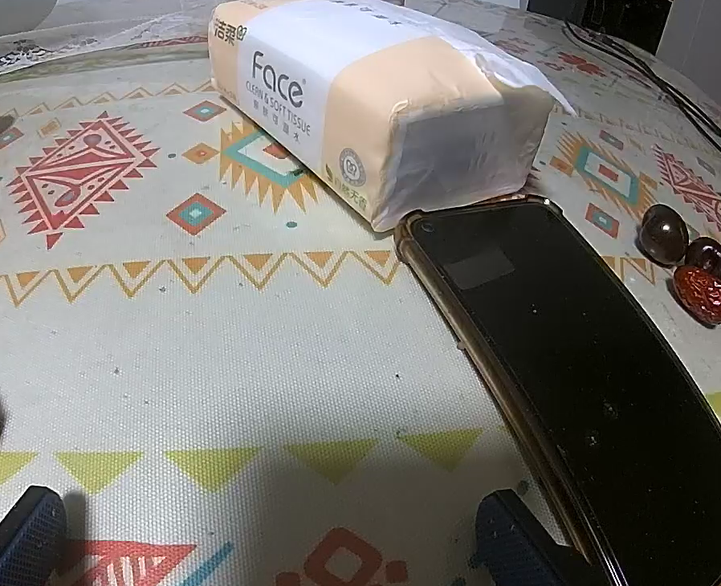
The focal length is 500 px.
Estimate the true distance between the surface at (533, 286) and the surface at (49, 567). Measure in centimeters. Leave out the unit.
17.4
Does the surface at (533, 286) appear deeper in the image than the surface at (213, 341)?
Yes.
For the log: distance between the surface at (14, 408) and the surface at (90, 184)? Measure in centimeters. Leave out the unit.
11.6
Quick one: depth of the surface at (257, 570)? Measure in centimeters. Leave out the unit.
10.6
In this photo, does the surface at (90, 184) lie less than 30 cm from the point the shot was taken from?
Yes.
